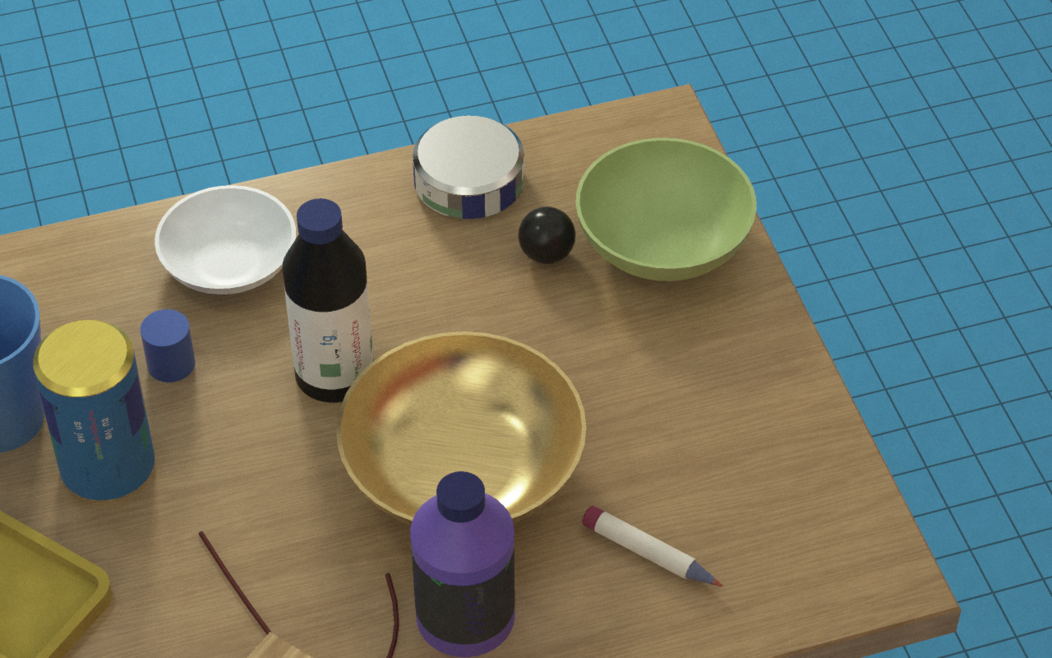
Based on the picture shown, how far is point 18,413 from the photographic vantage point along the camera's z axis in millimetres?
1632

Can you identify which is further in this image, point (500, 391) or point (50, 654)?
point (500, 391)

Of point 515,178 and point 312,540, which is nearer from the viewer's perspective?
point 312,540

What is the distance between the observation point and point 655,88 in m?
2.776

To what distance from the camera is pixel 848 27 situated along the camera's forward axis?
9.331ft

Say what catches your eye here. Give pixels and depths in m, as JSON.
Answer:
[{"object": "cylinder", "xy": [168, 345], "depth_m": 1.671}]

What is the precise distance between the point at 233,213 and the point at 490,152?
7.88 inches

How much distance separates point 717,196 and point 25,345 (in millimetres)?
535

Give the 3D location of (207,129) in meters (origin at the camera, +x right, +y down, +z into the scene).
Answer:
(-0.367, -0.230, 2.733)

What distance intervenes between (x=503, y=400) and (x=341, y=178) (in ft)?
0.864

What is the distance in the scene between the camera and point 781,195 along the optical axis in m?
2.663

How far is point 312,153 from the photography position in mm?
2708

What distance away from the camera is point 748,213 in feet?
5.784

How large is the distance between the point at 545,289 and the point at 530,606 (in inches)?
11.07

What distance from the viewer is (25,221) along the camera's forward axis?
263.9 cm

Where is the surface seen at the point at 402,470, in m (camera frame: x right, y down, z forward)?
(-0.086, 0.098, 1.643)

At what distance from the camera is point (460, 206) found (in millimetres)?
1789
